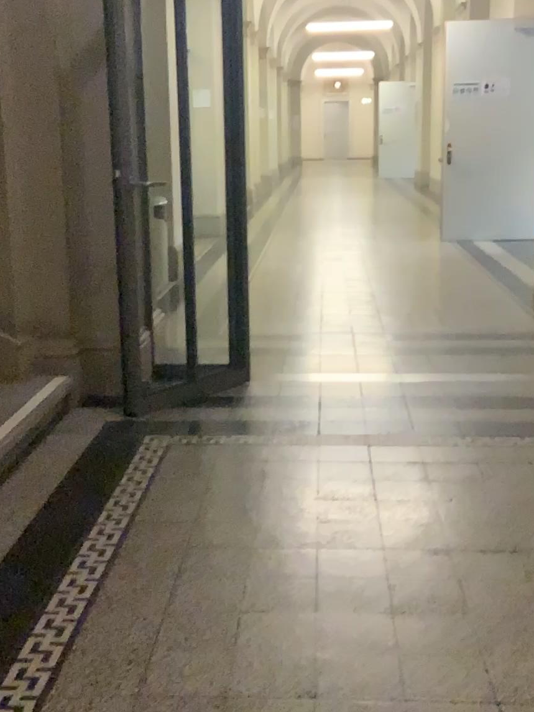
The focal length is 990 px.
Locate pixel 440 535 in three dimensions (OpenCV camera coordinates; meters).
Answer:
(0.54, 0.56, 3.13)

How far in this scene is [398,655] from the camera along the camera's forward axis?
2422 millimetres

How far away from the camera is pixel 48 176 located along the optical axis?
453 centimetres

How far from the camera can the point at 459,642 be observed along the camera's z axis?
248 centimetres

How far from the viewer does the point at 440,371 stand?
500 centimetres

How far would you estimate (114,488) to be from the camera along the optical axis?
3.58 meters

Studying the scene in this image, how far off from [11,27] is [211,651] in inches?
117

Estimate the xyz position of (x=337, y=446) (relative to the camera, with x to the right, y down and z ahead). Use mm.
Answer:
(283, 361, 3990)

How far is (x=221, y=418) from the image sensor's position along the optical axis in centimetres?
437

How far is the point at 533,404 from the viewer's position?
4.50m

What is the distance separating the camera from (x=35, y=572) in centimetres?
289

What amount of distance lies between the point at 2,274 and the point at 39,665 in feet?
7.75

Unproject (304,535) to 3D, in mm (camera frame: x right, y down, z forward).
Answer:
(120, 561, 3146)

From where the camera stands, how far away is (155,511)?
3354mm
